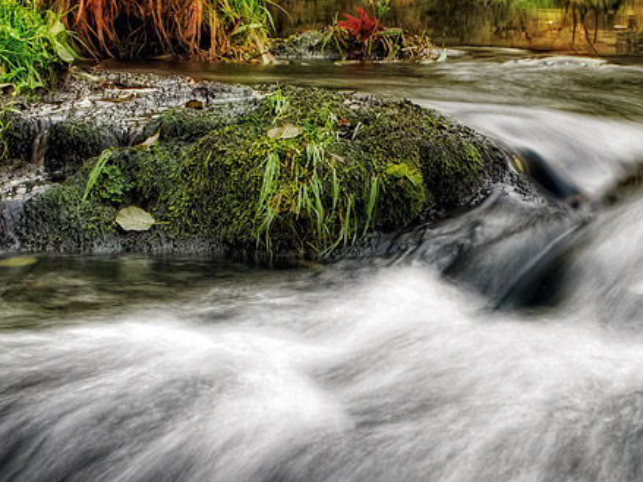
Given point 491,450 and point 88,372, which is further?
point 88,372

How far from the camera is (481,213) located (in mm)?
4092

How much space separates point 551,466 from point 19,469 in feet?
4.06

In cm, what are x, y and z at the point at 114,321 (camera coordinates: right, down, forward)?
(-64, 25, 330)

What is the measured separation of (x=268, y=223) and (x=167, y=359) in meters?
1.04

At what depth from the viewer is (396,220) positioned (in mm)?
4020

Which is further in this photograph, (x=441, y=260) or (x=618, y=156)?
(x=618, y=156)

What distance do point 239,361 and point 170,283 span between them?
0.82 metres

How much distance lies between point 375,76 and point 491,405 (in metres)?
4.20

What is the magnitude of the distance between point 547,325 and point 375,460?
105 centimetres

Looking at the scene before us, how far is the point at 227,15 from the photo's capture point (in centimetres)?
724

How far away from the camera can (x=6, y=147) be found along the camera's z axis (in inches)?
176

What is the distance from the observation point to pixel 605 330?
3176mm

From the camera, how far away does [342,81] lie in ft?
20.0

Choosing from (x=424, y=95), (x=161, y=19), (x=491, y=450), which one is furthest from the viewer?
(x=161, y=19)

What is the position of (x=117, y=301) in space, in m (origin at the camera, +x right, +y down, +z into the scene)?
(-0.67, 0.20, 3.51)

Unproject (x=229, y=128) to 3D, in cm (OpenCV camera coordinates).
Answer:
(-37, -46, 428)

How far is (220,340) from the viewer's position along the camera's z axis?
3142 mm

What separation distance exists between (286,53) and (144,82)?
99.4 inches

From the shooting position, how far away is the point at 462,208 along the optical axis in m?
4.14

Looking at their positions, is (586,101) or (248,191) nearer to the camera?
(248,191)

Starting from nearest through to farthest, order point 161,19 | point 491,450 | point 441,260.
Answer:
1. point 491,450
2. point 441,260
3. point 161,19

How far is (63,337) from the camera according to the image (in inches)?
124
